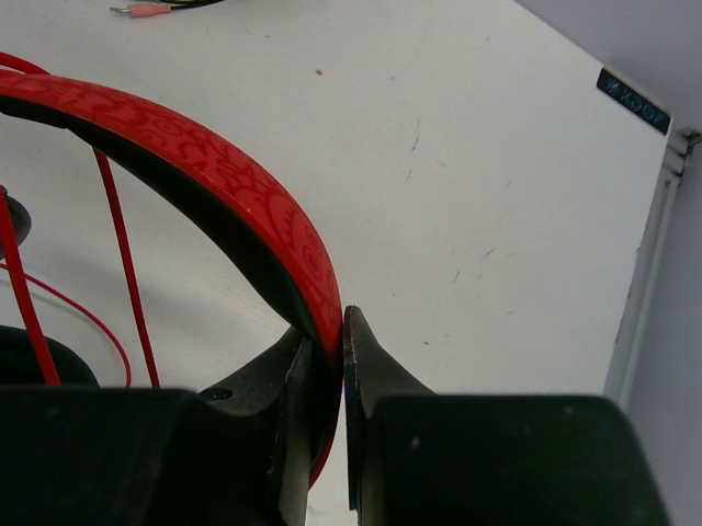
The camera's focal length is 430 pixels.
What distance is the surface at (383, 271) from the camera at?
The z-distance from the camera to the surface at (383, 271) is 15.1 inches.
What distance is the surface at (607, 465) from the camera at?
The z-distance from the camera to the surface at (607, 465) is 1.2 inches.
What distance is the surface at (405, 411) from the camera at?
The z-distance from the camera to the surface at (405, 411) is 1.4 inches.
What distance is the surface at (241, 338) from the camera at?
The z-distance from the camera to the surface at (241, 338) is 13.4 inches.
